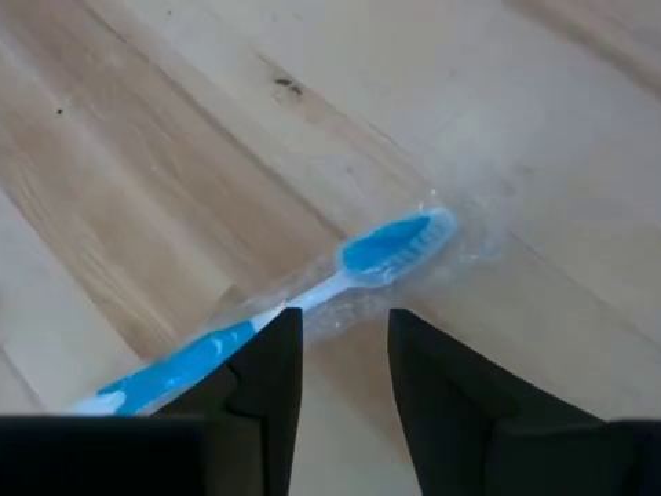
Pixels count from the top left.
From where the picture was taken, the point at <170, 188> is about 5.9 inches away.
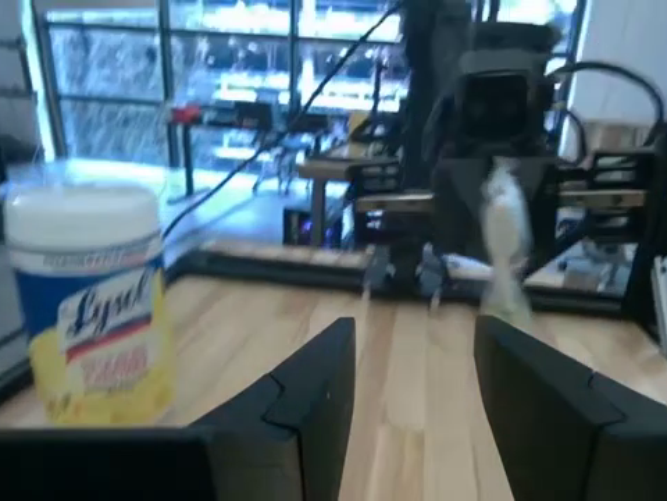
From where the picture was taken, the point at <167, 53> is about 185.8 inches away.
